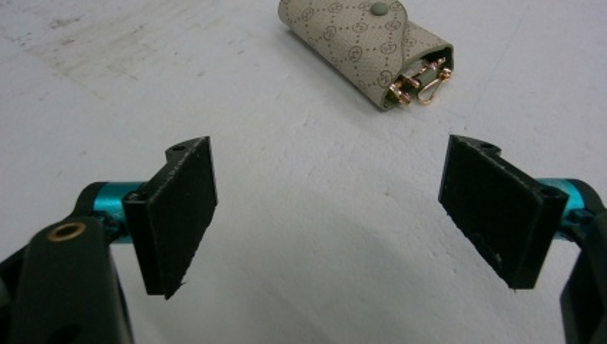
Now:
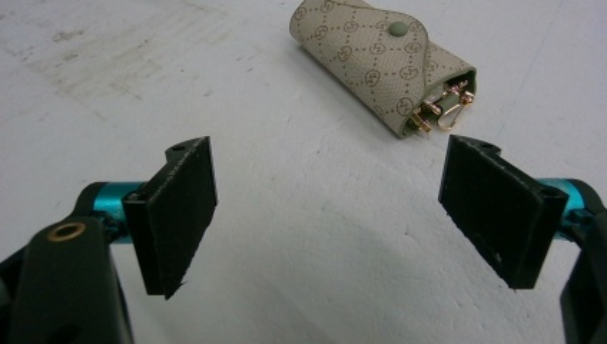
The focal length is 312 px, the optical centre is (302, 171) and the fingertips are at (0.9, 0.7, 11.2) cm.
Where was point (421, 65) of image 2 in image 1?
[400, 40]
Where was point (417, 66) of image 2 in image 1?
[396, 42]
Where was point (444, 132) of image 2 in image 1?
[424, 106]
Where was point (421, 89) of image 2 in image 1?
[400, 62]
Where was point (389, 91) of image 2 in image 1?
[370, 65]
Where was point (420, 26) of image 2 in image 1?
[399, 6]
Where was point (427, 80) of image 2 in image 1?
[405, 55]
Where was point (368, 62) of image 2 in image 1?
[351, 39]
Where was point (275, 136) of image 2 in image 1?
[265, 111]
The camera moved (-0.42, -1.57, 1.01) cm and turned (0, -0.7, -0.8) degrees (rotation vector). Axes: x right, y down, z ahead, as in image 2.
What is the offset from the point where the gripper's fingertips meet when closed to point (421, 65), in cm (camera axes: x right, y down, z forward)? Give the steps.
Same point in image 1: (400, 40)
Lens distortion: small
Corrected for the turn = (400, 40) rotated by (0, 0.7, 0.8) degrees = (406, 41)
Parallax in y = 41 − 65 = -24 px
Pixels from centre = 41 − 171 = -130 px
Depth = (focal length × move down − pixels from centre × move ahead) / parallax = (312 × (-1.57) − (-130) × 1.01) / (-24) = (-489.84 − (-131.3)) / (-24) = -358.54 / (-24) = 14.9 cm
Right of the camera = (x − centre x) × depth / focal length = (421 − 302) × 14.9 / 312 = 5.7 cm
Down from the camera = (y − centre y) × depth / focal length = (65 − 171) × 14.9 / 312 = -5.1 cm
From the fingertips = (right, down, depth) − fingertips = (5.7, -5.1, 14.9) − (0.9, 0.7, 11.2) = (4.8, -5.8, 3.7) cm
Between the fingers? no
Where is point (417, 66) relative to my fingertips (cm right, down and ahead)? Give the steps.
Same point in image 1: (396, 42)
Lens distortion: small
Corrected for the turn = (396, 42) rotated by (0, 0.7, 0.8) degrees = (402, 43)
Parallax in y = 43 − 66 = -23 px
Pixels from centre = 43 − 171 = -128 px
Depth = (focal length × move down − pixels from centre × move ahead) / parallax = (312 × (-1.57) − (-128) × 1.01) / (-23) = (-489.84 − (-129.28)) / (-23) = -360.56 / (-23) = 15.7 cm
Right of the camera = (x − centre x) × depth / focal length = (417 − 302) × 15.7 / 312 = 5.8 cm
Down from the camera = (y − centre y) × depth / focal length = (66 − 171) × 15.7 / 312 = -5.3 cm
From the fingertips = (right, down, depth) − fingertips = (5.8, -5.3, 15.7) − (0.9, 0.7, 11.2) = (4.9, -6.0, 4.5) cm
Between the fingers? no
